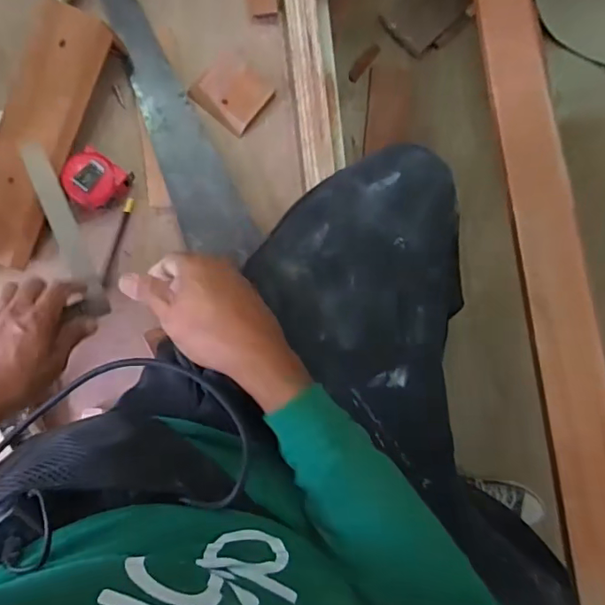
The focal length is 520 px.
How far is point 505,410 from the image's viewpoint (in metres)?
0.953

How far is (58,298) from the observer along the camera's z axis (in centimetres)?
51.5

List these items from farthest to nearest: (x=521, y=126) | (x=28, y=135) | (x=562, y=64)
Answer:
(x=562, y=64) → (x=521, y=126) → (x=28, y=135)

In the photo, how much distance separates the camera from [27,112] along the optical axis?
570mm

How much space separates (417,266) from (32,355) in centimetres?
37.1

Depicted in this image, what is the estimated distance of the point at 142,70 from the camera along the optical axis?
619 mm

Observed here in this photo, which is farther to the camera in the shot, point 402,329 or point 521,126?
point 521,126

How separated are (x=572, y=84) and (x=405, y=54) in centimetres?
35.9

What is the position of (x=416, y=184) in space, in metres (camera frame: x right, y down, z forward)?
(0.112, -0.115, 0.522)

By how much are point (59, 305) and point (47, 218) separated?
0.115 meters

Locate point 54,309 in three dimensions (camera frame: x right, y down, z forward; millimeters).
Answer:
(-245, 7, 504)

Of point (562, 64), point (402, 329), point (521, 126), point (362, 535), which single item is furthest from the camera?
point (562, 64)

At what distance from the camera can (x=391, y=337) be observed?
50.1 cm

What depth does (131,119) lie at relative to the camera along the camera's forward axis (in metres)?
0.619

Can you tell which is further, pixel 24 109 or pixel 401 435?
pixel 24 109

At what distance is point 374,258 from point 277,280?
9.5cm

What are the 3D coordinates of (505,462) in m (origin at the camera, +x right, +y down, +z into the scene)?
(0.373, 0.296, 0.961)

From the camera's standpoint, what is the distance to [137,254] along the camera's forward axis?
61.3 centimetres

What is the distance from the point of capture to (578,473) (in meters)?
0.521

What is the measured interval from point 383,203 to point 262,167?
190 millimetres

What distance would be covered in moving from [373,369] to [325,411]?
0.123 meters

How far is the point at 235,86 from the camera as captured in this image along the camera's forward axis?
0.624m

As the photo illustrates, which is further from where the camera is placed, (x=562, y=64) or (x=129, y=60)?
(x=562, y=64)
